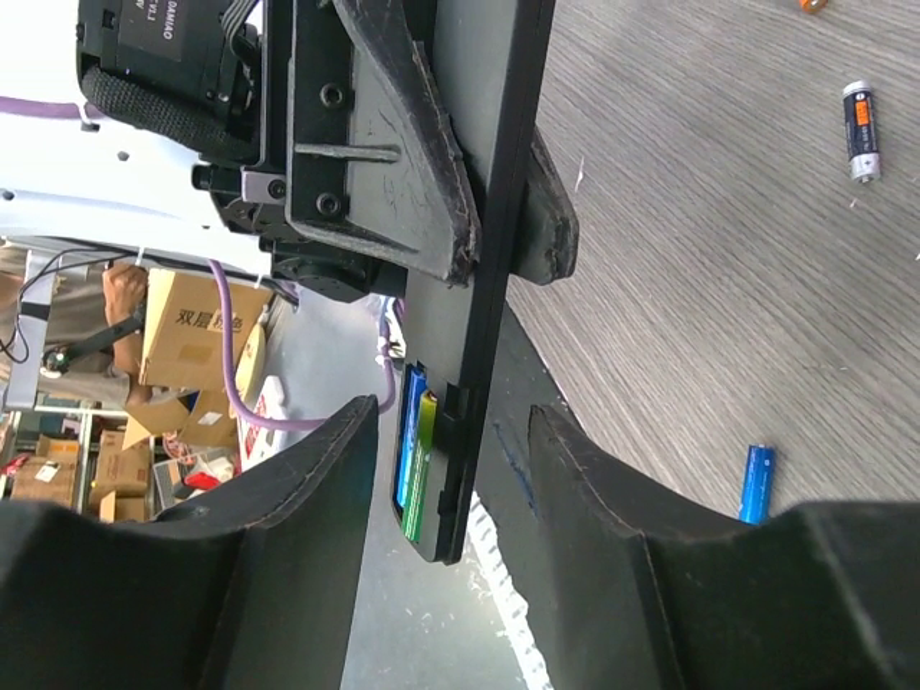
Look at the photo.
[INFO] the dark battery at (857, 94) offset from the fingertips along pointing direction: 14 cm
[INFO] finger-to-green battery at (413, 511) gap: 3 cm
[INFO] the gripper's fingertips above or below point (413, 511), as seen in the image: above
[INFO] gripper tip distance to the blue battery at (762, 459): 16 cm
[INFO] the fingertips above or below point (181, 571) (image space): above
